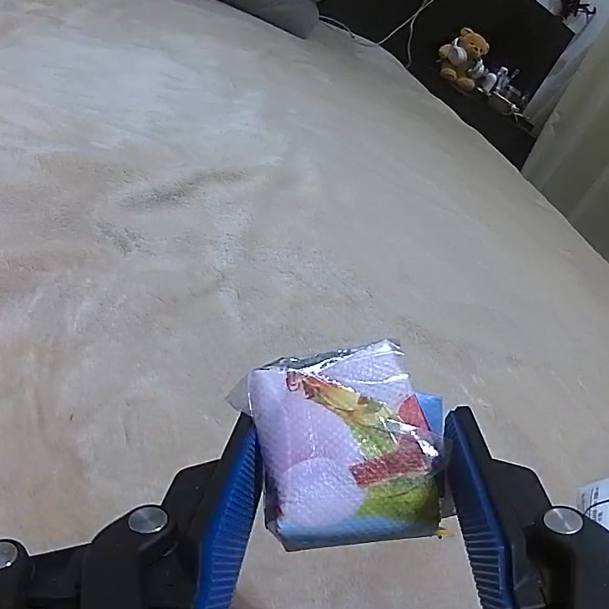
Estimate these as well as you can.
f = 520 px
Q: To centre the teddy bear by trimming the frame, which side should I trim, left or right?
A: Left.
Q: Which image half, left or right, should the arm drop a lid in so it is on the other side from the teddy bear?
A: Left.
